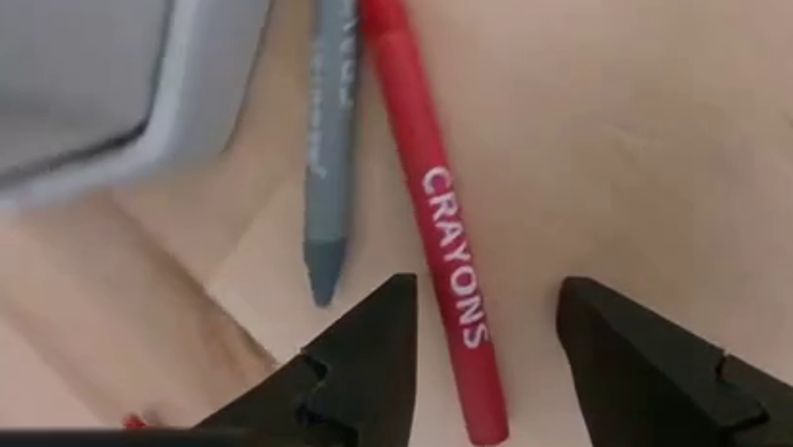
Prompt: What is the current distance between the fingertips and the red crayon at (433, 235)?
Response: 1.9 cm

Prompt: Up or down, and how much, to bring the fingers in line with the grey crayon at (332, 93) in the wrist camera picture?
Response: Up 3.6 cm

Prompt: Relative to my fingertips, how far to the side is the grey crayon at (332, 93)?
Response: Left 2.8 cm

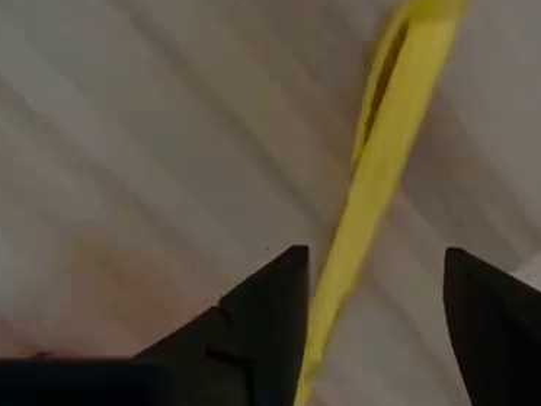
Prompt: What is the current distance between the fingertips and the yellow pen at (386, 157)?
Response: 3.4 cm

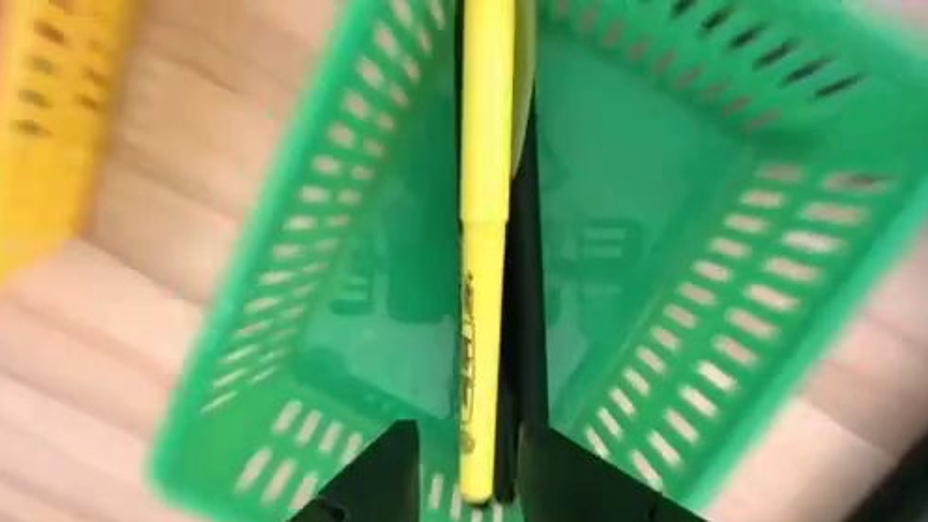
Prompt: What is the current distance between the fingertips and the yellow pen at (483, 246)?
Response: 5.4 cm

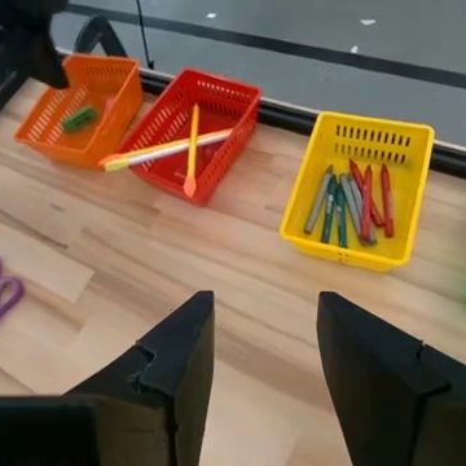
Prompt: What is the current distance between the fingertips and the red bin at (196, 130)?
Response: 41.0 cm

